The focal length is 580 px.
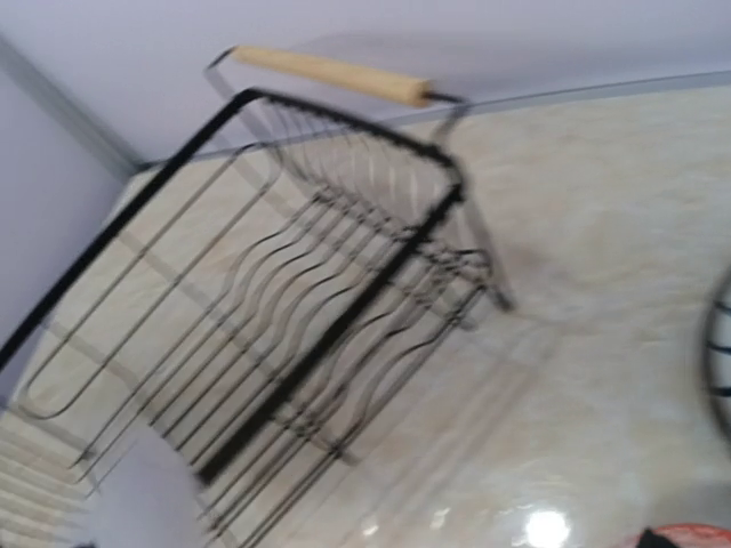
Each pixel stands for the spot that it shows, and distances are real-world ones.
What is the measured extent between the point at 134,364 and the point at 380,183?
0.349 m

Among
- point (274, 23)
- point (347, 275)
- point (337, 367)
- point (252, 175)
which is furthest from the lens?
point (252, 175)

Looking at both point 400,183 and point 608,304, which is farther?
point 400,183

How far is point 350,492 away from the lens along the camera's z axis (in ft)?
1.410

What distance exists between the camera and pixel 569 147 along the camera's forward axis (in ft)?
1.699

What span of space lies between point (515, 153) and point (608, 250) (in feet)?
0.499

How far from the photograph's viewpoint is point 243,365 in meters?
0.560

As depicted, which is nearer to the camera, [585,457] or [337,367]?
[585,457]

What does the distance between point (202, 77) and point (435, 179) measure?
34.5cm

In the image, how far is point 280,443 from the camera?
1.599 ft

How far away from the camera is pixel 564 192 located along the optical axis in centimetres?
49.2

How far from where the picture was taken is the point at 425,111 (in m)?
0.643

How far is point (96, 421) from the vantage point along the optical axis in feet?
2.040

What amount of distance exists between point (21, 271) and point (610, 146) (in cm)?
80.8

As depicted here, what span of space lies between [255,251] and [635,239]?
15.79 inches

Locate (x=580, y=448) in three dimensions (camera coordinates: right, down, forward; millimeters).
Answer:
(147, 116, 366)

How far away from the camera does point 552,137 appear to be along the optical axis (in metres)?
0.535

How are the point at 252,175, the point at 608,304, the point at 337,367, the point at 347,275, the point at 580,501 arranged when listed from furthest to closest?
1. the point at 252,175
2. the point at 347,275
3. the point at 337,367
4. the point at 608,304
5. the point at 580,501

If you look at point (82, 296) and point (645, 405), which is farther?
point (82, 296)

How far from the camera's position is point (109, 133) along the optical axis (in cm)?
86.7

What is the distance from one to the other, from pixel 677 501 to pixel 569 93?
0.408 m

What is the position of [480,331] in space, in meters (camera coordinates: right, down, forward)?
(0.095, 0.045, 0.456)

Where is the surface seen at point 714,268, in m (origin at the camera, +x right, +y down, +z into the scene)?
(0.259, -0.004, 0.387)
